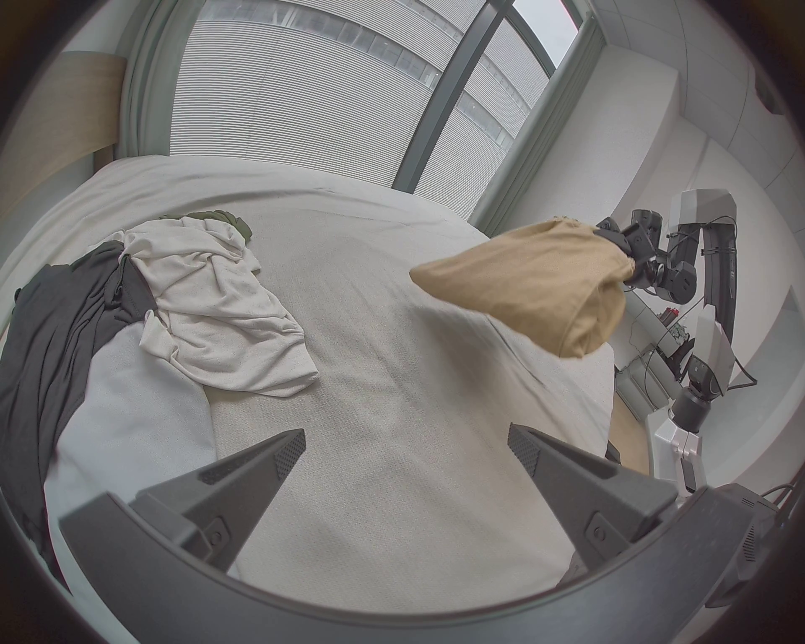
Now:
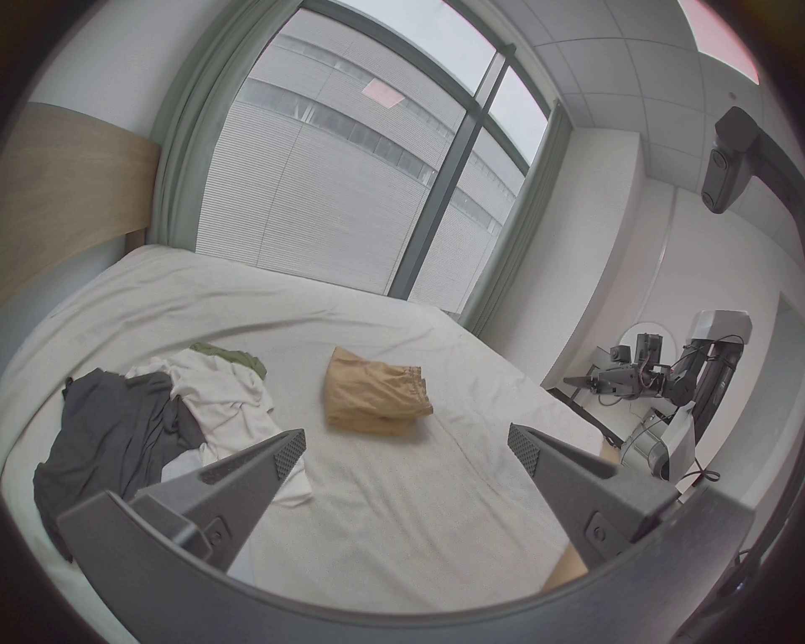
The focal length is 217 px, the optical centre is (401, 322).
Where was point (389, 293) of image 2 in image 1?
[391, 187]
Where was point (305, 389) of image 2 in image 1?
[302, 251]
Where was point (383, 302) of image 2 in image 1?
[387, 191]
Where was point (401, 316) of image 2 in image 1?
[409, 203]
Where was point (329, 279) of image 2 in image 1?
[323, 169]
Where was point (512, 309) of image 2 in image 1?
[523, 217]
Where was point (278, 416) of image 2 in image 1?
[266, 278]
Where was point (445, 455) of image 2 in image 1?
[480, 334]
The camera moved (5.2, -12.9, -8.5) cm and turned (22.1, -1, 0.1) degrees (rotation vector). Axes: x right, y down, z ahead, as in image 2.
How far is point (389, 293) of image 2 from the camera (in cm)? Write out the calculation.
Same point in image 1: (391, 187)
Lens distortion: too large to triangulate
Depth by eye ≈ 165.6 cm
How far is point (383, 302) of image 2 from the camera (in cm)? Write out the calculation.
Same point in image 1: (387, 191)
Lens distortion: too large to triangulate
Depth by eye ≈ 130.6 cm
